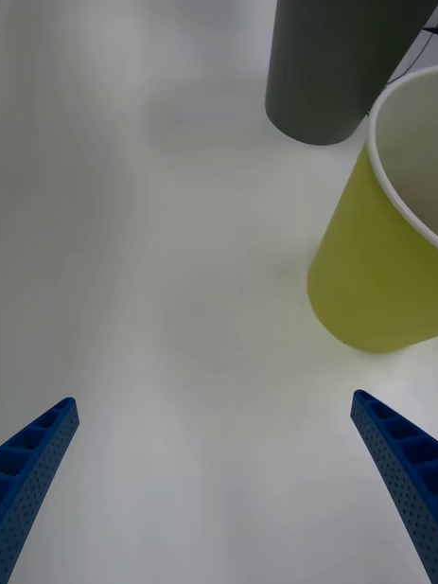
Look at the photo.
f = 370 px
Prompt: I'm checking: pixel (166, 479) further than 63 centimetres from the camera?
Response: no

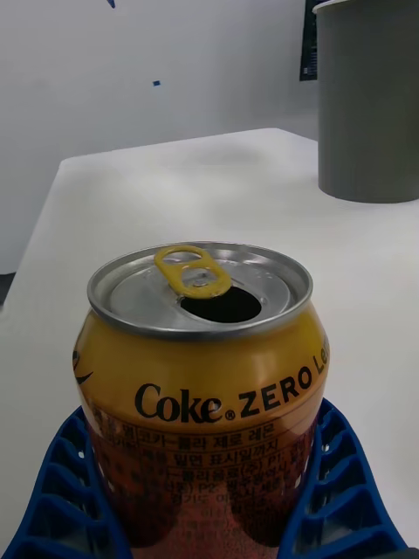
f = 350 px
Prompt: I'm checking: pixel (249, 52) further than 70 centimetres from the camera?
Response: yes

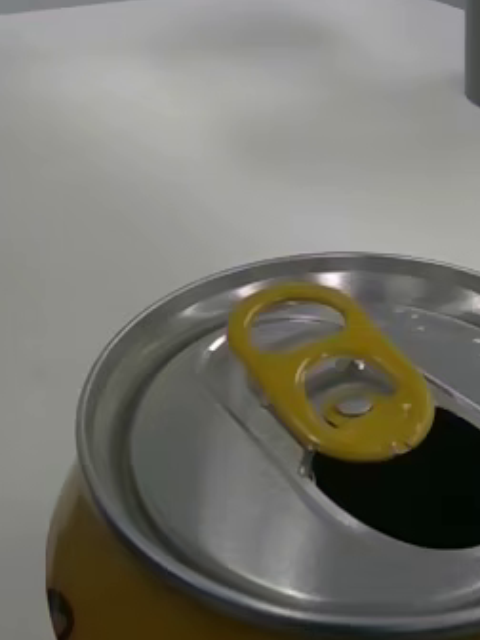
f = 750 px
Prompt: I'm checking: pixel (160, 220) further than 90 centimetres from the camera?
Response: no

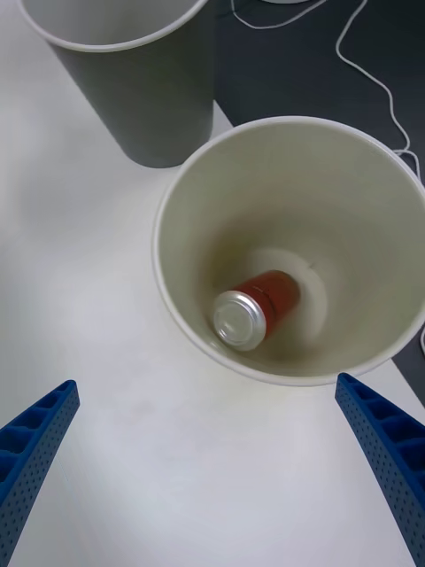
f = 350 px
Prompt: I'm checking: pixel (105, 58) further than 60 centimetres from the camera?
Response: no

